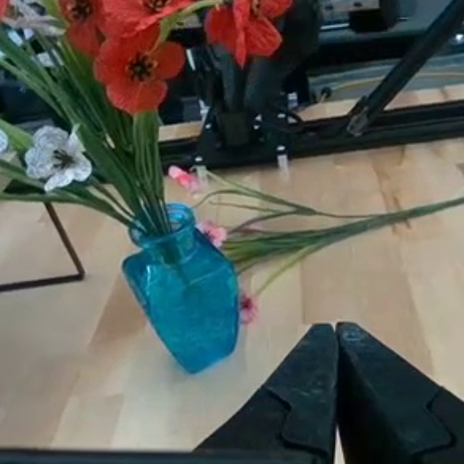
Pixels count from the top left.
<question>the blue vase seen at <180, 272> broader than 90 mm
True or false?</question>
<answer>False</answer>
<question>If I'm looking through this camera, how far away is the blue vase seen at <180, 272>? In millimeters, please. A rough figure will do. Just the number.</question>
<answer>359</answer>
